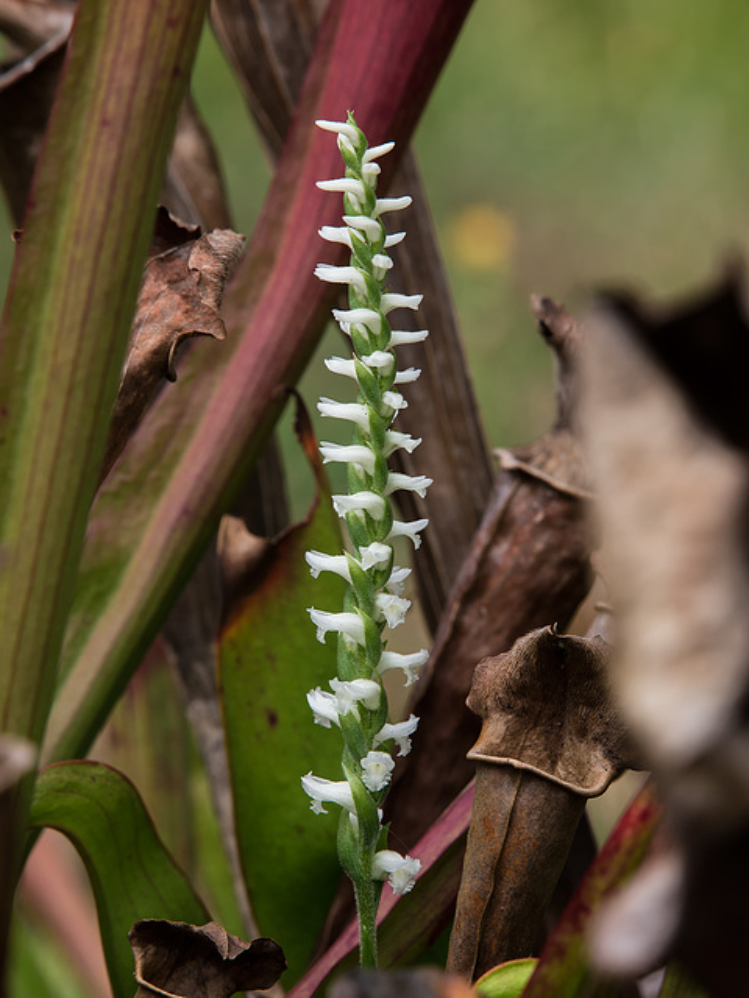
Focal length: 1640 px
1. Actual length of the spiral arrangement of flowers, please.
11.1 cm
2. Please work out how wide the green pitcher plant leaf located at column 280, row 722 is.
1.8 cm
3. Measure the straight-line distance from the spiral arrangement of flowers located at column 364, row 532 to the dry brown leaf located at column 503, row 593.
6.7 cm
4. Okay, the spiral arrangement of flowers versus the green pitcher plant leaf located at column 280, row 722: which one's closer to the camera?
the spiral arrangement of flowers
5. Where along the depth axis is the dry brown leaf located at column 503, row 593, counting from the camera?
28.1 cm
